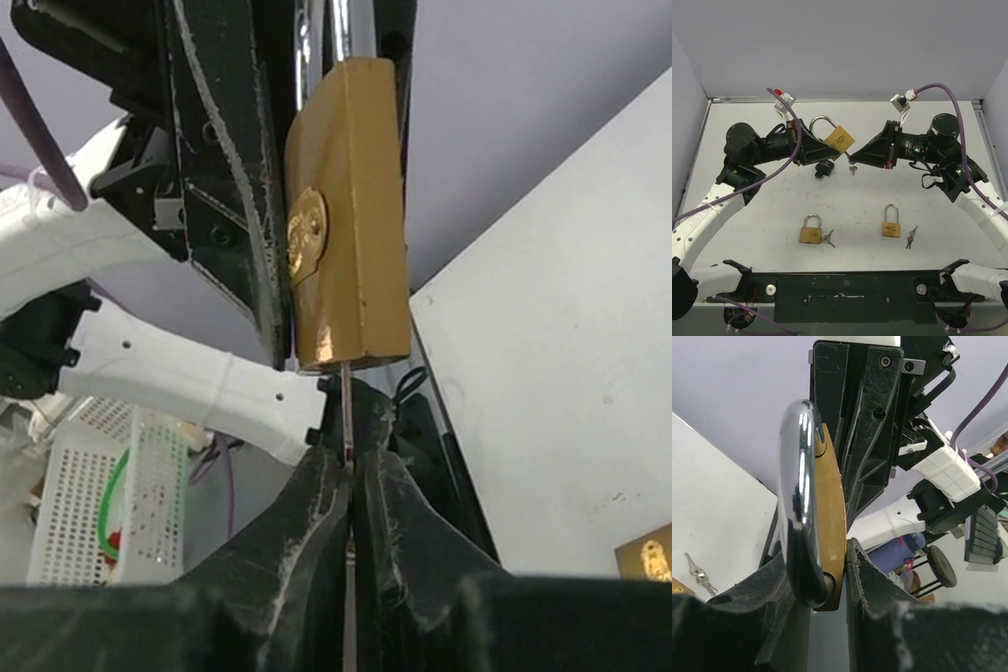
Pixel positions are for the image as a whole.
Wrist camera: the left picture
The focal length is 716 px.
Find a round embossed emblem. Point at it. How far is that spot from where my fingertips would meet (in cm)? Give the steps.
Where the fingertips would meet: at (351, 457), depth ≈ 14.9 cm
Round embossed emblem: at (308, 234), depth ≈ 14.0 cm
Forward = object depth - fingertip depth = 14.0 - 14.9 = -0.9 cm
Right of the fingertips ≈ -0.8 cm
Down from the fingertips ≈ -4.5 cm
Total distance = √(forward² + right² + down²) = √((-0.9)² + (-0.8)² + (-4.5)²) = 4.7 cm
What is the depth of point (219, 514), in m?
0.877
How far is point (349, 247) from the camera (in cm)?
12.1
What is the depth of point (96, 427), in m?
1.119
